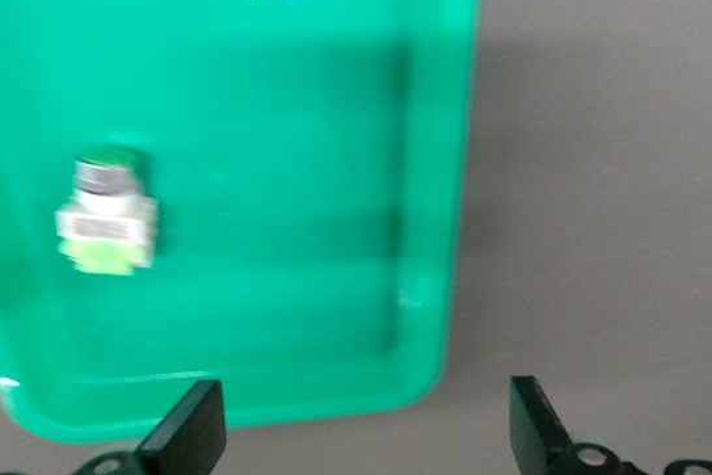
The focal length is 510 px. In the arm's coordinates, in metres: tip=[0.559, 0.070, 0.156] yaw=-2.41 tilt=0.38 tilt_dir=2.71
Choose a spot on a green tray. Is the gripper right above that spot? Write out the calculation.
Green tray: pixel (276, 47)
Where the gripper would land: (340, 212)
Error right in the picture ≈ -0.026 m
Error up in the picture ≈ 0.096 m
Picture right, in the arm's axes = (cos(yaw), sin(yaw)) = (cos(-2.41), sin(-2.41)) = (-0.744, -0.668)
Picture up, in the arm's axes = (-sin(yaw), cos(yaw)) = (0.668, -0.744)
Move = error right × picture right + error up × picture up = -0.026 × (-0.744, -0.668) + 0.096 × (0.668, -0.744) = (0.083, -0.054) m
New position = tip + move = (0.559, 0.070) + (0.083, -0.054) = (0.642, 0.016) m
Distance to move = √(0.083² + (-0.054)²) = 0.099 m
Lined up (within 0.02 m)? 0.099 ≥ 0.02, so no
